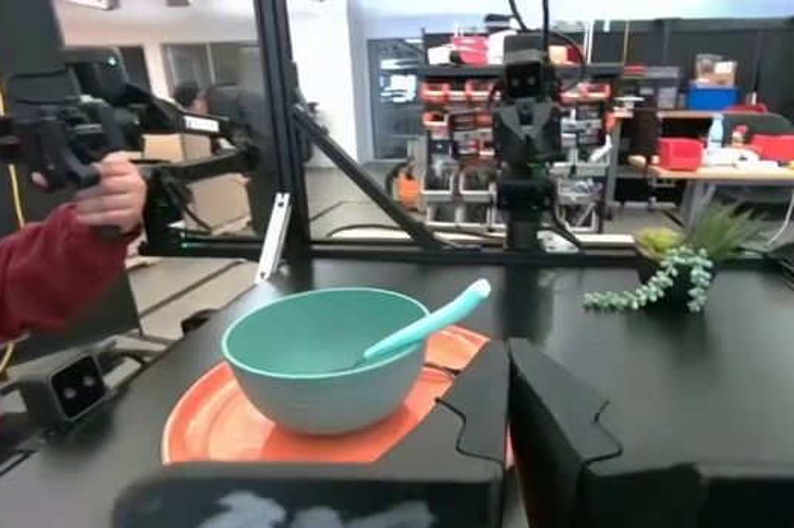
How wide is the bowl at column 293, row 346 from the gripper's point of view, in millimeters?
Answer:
129
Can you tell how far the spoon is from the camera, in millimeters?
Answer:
331
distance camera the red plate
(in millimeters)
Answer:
360
